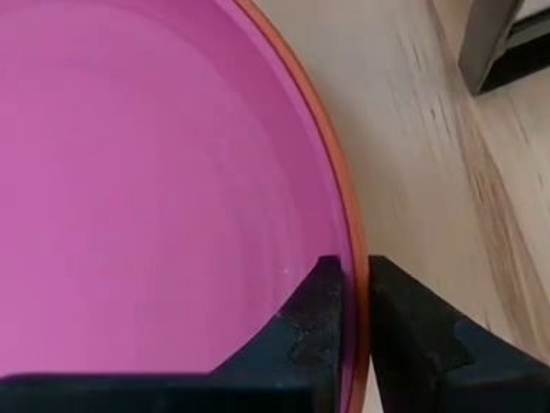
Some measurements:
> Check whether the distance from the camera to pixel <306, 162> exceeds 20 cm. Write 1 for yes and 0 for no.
0
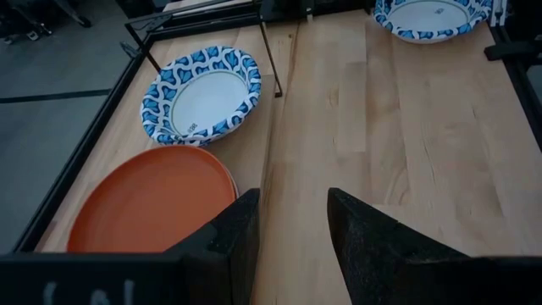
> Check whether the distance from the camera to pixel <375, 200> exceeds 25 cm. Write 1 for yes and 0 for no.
1
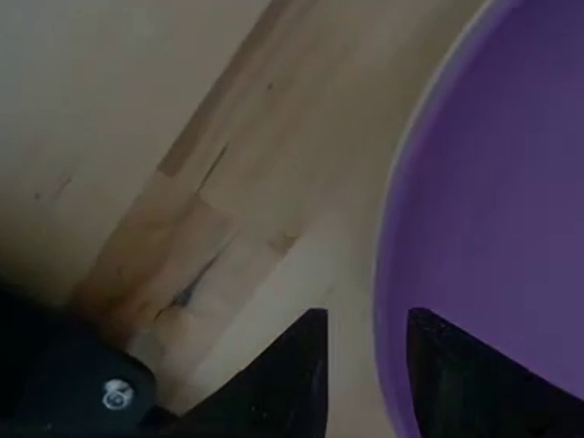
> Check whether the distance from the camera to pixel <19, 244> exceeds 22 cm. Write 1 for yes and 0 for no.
0
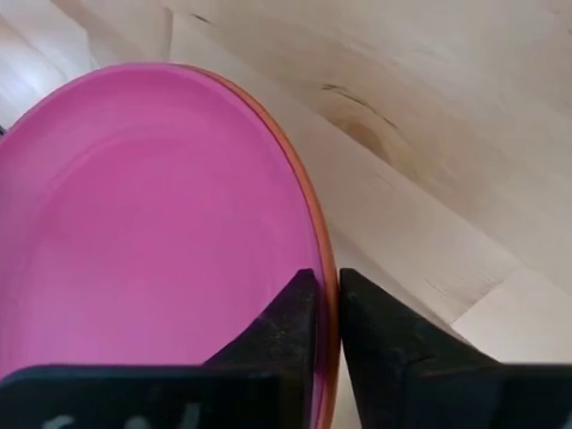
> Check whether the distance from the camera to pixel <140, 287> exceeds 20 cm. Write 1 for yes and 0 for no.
0
